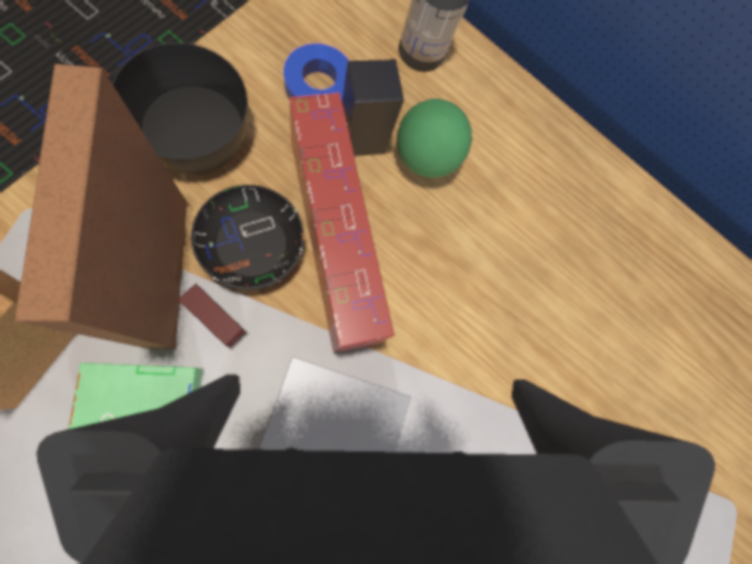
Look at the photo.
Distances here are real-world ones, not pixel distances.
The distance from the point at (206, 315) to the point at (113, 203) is 12.2 cm.
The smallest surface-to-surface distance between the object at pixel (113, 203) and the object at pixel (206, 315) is 0.4 cm.
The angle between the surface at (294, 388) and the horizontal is 0°.
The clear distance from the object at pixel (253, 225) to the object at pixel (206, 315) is 1.1 cm.
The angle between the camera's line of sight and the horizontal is 74°.
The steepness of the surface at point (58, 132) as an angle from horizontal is 0°.
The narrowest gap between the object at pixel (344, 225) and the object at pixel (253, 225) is 0.5 cm.
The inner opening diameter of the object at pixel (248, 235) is 8.4 cm.
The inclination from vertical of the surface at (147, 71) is 10°.
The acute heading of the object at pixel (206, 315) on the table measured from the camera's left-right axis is 43°.
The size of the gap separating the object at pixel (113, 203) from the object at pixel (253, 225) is 1.1 cm.
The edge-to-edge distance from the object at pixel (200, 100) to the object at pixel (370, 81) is 7.8 cm.
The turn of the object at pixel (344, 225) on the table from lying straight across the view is 77°.
